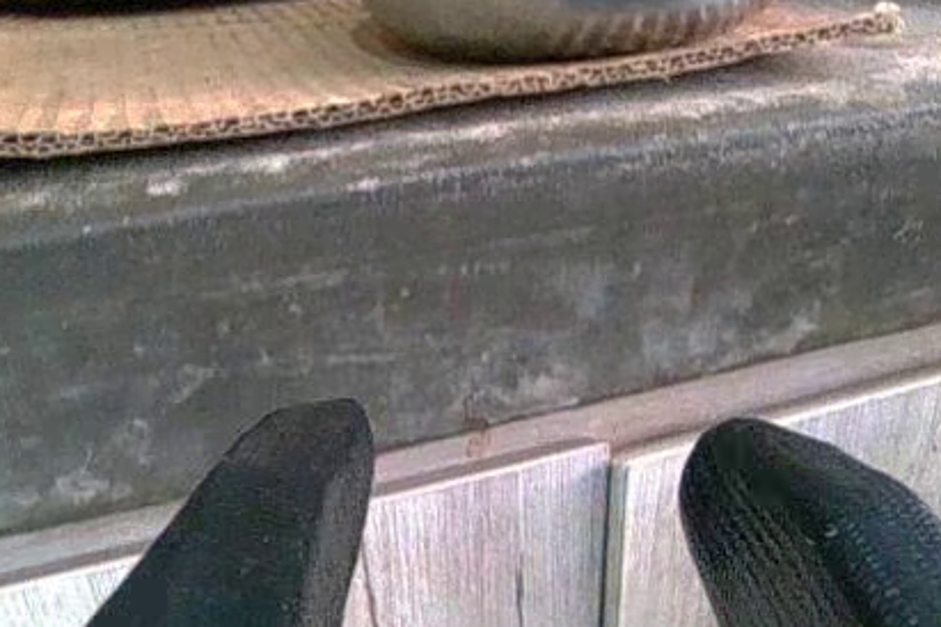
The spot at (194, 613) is 3 centimetres above the counter.
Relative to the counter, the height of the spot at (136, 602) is 3 centimetres.
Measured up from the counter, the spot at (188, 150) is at 0 centimetres.
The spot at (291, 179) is 0 centimetres above the counter.
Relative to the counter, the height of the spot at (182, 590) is 3 centimetres.
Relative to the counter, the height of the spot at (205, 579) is 3 centimetres.
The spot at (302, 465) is 3 centimetres above the counter.
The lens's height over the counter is 8 centimetres.
